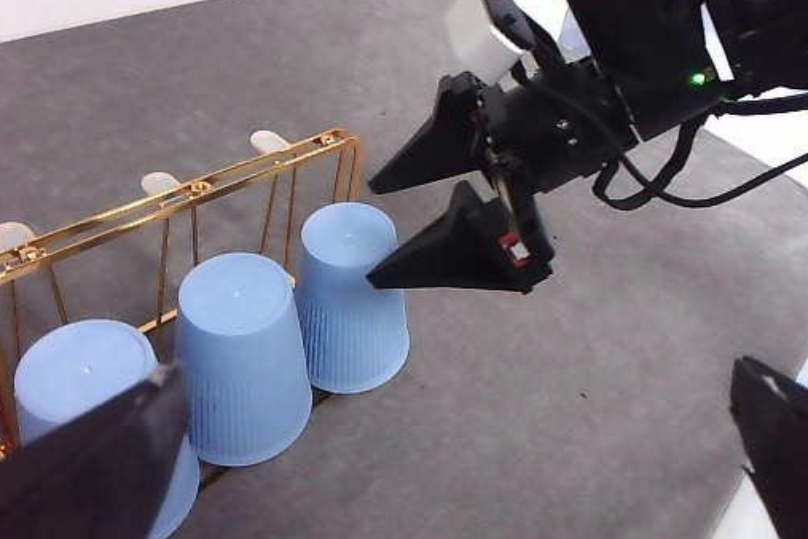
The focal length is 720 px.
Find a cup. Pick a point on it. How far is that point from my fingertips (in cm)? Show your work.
Where the fingertips would meet: at (467, 383), depth ≈ 12.3 cm
Cup: at (351, 319), depth ≈ 44.2 cm
Forward = object depth - fingertip depth = 44.2 - 12.3 = 31.9 cm
Right of the fingertips ≈ -6.8 cm
Down from the fingertips ≈ 3.8 cm
Straight-line distance = sqrt(forward^2 + right^2 + down^2) = sqrt(31.9^2 + (-6.8)^2 + 3.8^2) = 32.8 cm
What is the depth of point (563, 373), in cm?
59.4
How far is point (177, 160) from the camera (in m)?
0.678
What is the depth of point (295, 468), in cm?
47.4
